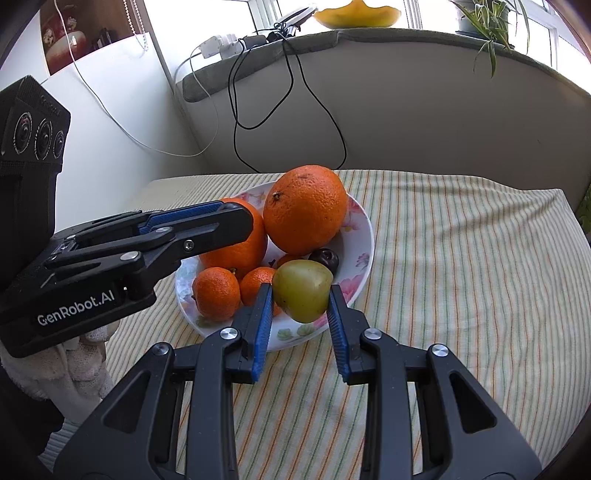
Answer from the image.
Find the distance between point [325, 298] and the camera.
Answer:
10.7 centimetres
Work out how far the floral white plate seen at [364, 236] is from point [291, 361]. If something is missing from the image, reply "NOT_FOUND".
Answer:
10.7 centimetres
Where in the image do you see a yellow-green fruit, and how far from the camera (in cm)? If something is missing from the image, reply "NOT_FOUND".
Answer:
[302, 290], 10.4 centimetres
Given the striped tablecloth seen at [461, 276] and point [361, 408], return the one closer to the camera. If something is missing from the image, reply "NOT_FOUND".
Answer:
point [361, 408]
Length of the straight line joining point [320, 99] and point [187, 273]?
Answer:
40.2 centimetres
